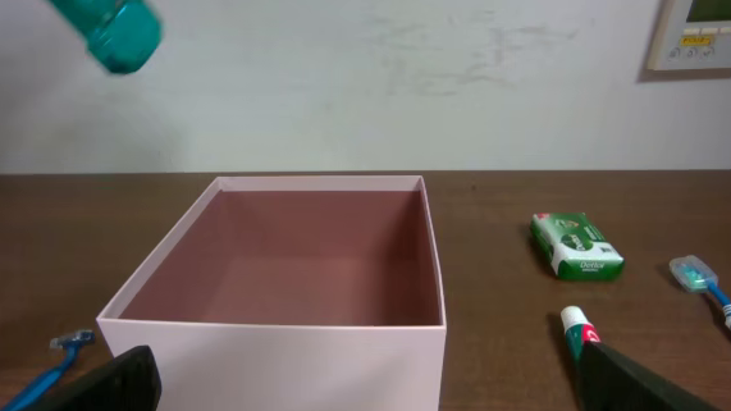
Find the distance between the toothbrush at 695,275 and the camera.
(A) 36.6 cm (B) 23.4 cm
A

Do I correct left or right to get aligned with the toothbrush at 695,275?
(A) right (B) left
A

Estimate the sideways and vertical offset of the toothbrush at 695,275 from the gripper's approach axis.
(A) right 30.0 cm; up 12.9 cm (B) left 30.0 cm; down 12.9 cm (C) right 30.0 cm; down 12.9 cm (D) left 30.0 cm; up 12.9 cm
C

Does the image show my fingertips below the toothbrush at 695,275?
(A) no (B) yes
B

